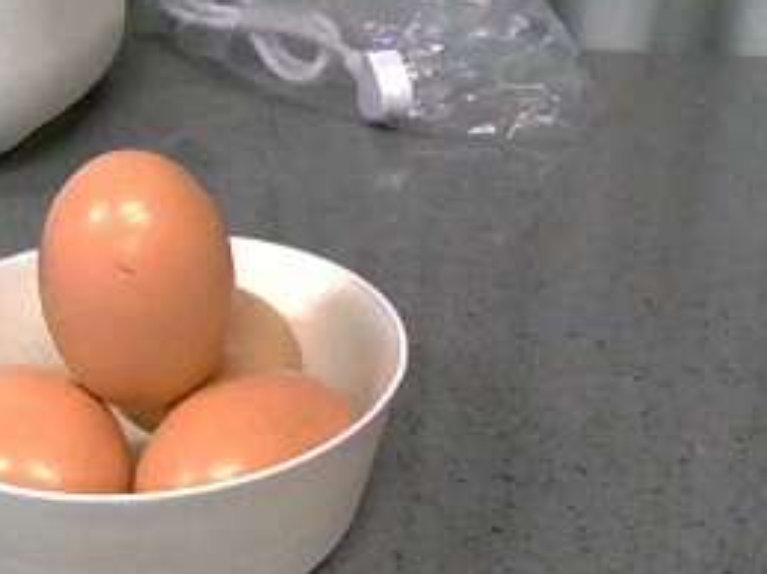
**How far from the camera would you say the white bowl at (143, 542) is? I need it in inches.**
Estimated at 8.9in.

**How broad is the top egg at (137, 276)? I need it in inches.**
I'd estimate 1.7in.

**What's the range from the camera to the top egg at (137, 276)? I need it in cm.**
Roughly 24.3cm from the viewpoint.

